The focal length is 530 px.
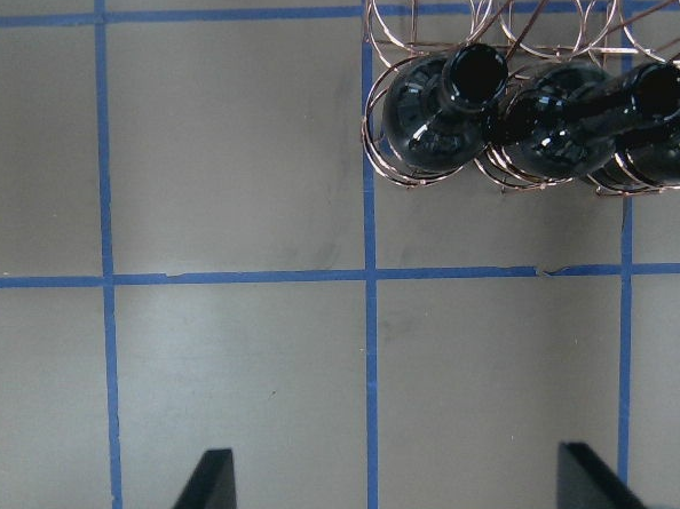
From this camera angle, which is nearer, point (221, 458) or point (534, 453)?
point (221, 458)

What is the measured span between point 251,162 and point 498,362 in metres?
0.293

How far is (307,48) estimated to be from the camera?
480 mm

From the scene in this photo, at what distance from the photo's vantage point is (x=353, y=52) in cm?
47.9

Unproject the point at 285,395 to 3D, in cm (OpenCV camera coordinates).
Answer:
(-5.1, 13.2, 49.7)

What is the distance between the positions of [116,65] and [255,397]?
33.0cm

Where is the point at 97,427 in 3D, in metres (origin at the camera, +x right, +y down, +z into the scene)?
(-0.228, 0.163, 0.505)

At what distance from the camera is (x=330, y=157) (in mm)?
484

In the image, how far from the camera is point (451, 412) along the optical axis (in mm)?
492

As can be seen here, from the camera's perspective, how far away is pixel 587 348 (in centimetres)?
48.4

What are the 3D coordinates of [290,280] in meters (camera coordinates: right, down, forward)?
(-0.046, 0.024, 0.491)

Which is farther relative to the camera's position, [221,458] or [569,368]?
[569,368]

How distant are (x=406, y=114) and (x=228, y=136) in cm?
22.5

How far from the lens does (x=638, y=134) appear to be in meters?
0.344

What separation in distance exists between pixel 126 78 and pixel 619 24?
1.455ft

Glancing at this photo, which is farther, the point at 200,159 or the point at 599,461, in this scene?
the point at 200,159

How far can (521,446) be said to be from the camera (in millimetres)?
491

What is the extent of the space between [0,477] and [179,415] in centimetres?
18.4

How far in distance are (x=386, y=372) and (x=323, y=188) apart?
7.12 inches

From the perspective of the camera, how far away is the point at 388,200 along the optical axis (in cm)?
48.4

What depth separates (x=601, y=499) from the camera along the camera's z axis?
0.383 feet
